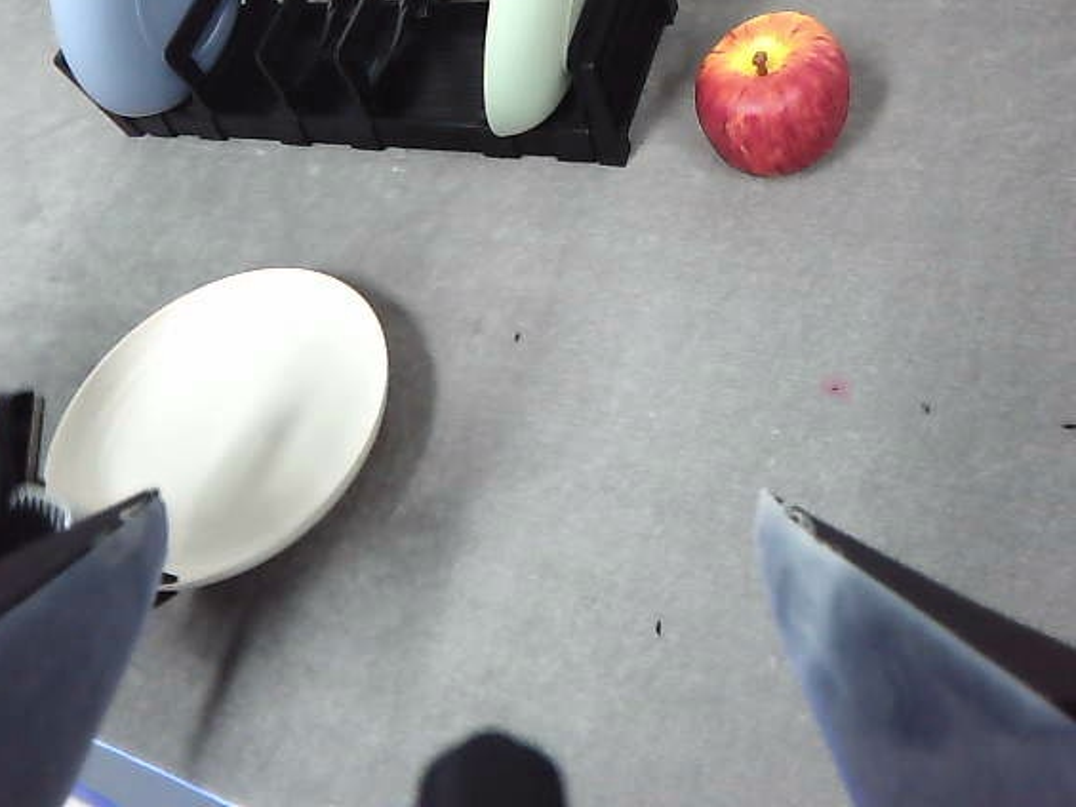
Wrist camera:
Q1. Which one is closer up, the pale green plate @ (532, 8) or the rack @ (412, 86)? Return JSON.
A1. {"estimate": "pale green plate"}

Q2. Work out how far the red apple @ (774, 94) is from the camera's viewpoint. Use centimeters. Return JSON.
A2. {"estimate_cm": 39.9}

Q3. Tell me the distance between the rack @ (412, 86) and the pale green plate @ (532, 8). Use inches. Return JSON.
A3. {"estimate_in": 8.0}

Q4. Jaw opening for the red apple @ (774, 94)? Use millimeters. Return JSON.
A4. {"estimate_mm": 71}

